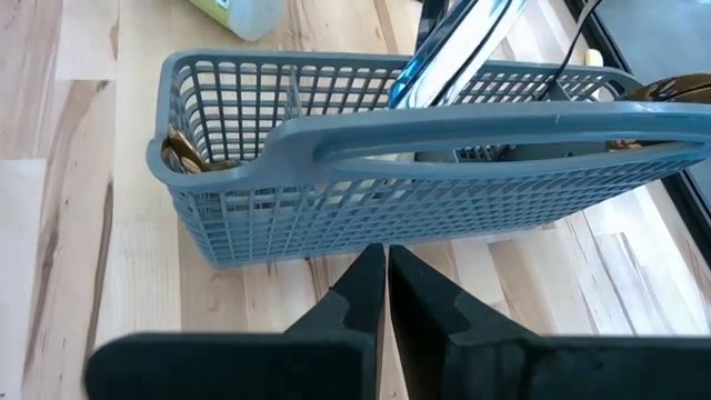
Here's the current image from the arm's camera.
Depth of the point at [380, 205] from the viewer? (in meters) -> 0.20 m
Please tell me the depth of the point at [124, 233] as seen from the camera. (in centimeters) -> 26 cm
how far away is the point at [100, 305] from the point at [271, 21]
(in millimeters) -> 282 mm
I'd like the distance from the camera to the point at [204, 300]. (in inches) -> 10 in
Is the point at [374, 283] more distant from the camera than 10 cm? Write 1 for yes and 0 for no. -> 0
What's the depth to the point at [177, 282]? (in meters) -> 0.26 m
